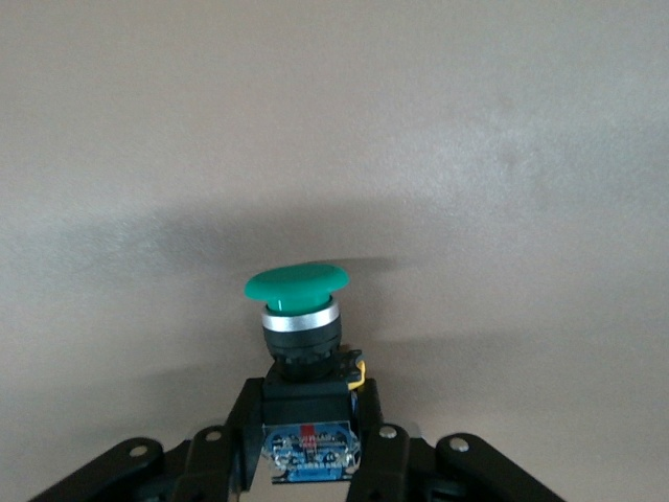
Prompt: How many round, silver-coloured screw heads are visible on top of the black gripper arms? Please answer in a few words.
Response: Four screw heads

Prompt: Need the closer of pixel column 204, row 471 and pixel column 167, row 212 to the camera.
Response: pixel column 204, row 471

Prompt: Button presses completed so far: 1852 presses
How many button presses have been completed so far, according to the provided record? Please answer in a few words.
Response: 1852 presses

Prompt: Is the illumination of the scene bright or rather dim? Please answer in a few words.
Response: Rather dim

Prompt: Is the button located at column 297, row 284 more remote from the camera than pixel column 154, row 287? Write 1 for yes and 0 for no.
Response: 0

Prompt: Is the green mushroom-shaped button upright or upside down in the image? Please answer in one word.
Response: Upright

